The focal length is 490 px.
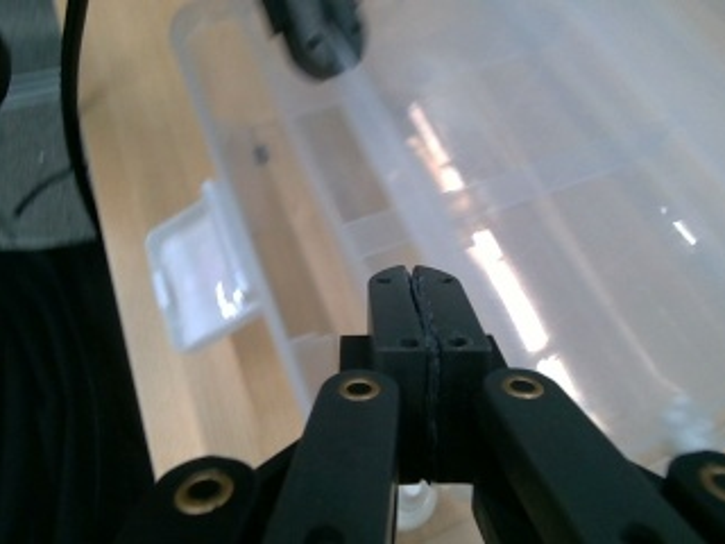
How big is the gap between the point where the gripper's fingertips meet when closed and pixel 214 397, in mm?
204

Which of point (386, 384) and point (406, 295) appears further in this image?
point (406, 295)

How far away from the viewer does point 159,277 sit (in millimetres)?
239

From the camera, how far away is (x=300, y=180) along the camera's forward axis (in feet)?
1.164

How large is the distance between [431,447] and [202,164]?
0.325 m

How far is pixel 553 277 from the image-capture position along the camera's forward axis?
31.6 centimetres

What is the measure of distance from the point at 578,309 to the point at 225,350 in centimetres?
22.0

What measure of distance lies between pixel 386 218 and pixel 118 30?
293mm

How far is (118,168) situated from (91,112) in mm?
64

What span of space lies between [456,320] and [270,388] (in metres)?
0.220

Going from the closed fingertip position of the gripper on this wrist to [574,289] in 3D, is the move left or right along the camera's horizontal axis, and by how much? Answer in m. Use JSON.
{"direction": "right", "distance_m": 0.126}

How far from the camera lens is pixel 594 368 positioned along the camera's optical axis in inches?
11.58

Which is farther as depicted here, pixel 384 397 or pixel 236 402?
pixel 236 402

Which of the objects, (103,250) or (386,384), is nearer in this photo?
(386,384)

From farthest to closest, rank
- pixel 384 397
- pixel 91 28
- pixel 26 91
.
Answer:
pixel 26 91, pixel 91 28, pixel 384 397

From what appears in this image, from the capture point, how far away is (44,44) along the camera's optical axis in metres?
1.316

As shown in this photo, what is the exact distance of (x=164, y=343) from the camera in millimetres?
295

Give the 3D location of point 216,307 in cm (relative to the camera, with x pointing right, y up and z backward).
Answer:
(-6.7, -1.6, -22.7)

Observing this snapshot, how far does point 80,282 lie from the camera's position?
0.360m

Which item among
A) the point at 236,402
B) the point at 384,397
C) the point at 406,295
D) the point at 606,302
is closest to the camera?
the point at 384,397

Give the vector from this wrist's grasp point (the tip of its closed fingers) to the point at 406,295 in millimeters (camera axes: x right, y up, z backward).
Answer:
(-1, 2, 14)

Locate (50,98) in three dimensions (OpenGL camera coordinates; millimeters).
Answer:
(-773, 430, -1223)

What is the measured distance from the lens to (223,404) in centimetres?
28.0

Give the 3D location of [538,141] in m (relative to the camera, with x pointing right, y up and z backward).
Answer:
(0.131, 0.097, -0.364)

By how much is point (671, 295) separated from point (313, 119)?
0.924 feet

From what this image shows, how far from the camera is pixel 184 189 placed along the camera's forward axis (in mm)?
347

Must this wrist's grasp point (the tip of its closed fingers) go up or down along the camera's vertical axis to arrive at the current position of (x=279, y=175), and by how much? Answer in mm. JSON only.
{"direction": "up", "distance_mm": 76}
